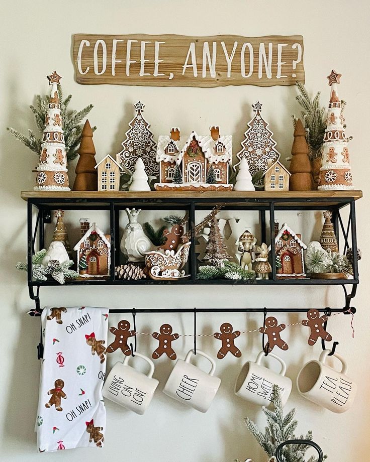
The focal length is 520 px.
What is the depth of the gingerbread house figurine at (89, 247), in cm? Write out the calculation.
Edge pixels: (93, 222), (92, 278)
Real size ≈ 16.2 cm
Apparent size = √((93 - 92)² + (278 - 222)²) = 56 px
Distance from the camera = focal length × real size / apparent size = 520 × 16.2 / 56 = 150.4 cm
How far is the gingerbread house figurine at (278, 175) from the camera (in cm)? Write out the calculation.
Edge pixels: (278, 160), (278, 191)
Real size ≈ 9.0 cm
Apparent size = 191 - 160 = 31 px
Distance from the camera = focal length × real size / apparent size = 520 × 9.0 / 31 = 151.0 cm
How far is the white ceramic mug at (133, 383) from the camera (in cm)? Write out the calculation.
Edge pixels: (145, 356), (121, 406)
Real size ≈ 16.2 cm
Apparent size = √((145 - 121)² + (406 - 356)²) = 55 px
Distance from the camera = focal length × real size / apparent size = 520 × 16.2 / 55 = 153.2 cm
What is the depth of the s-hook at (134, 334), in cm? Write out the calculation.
Edge pixels: (134, 308), (134, 354)
Real size ≈ 13.9 cm
Apparent size = 354 - 308 = 46 px
Distance from the camera = focal length × real size / apparent size = 520 × 13.9 / 46 = 157.1 cm
